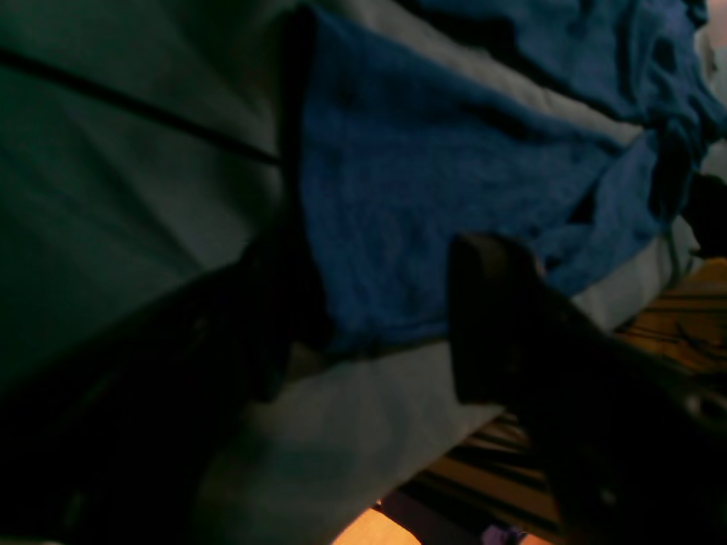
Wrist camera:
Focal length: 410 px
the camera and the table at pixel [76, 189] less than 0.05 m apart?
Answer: no
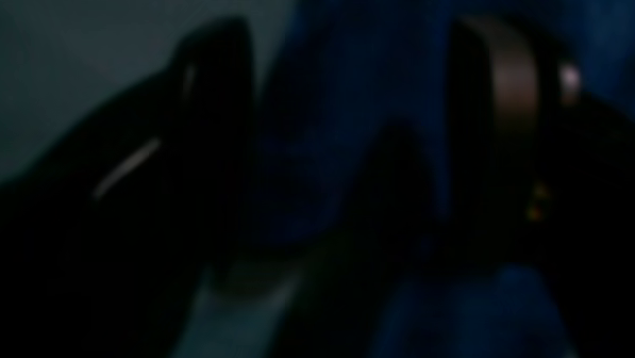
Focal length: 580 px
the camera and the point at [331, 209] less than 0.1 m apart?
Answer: no
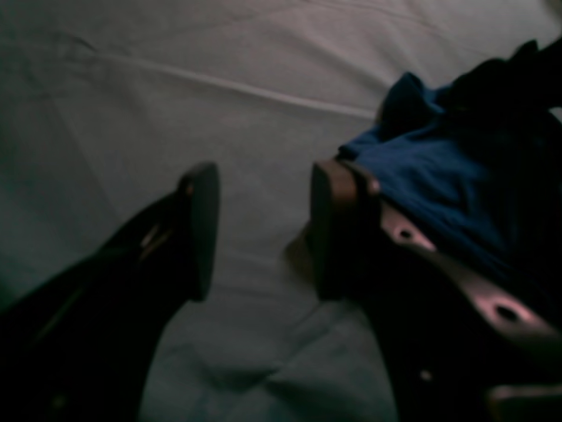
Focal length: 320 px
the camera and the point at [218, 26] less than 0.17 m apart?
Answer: no
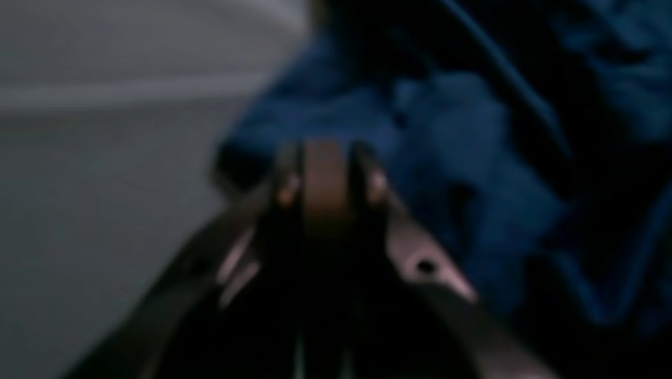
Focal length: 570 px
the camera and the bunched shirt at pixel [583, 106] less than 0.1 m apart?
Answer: no
